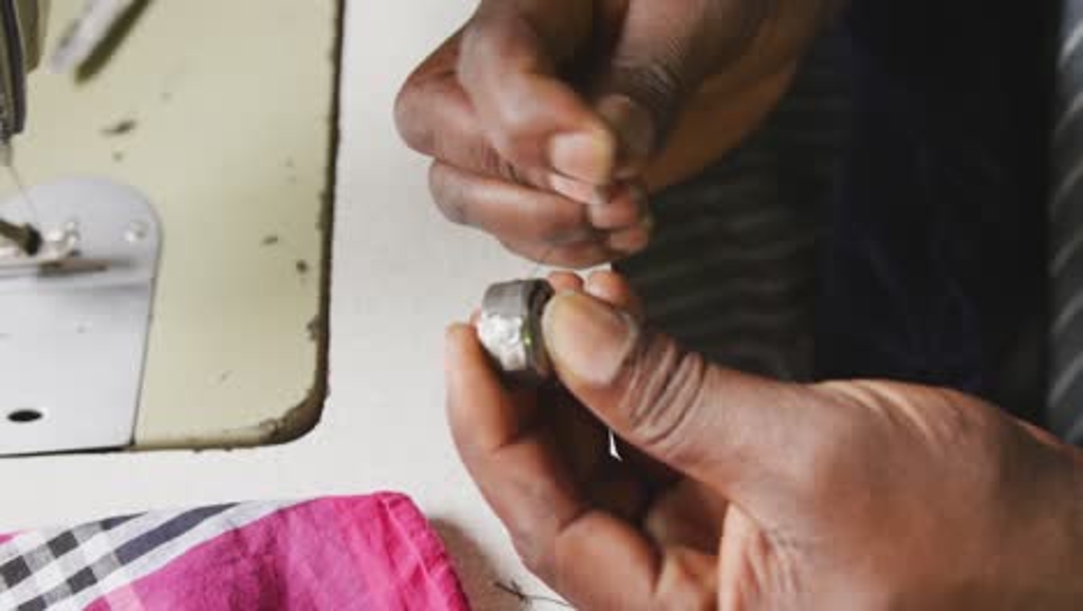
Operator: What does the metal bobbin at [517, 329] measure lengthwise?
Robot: 2.1 cm
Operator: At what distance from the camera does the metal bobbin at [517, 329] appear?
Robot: 38.8 cm
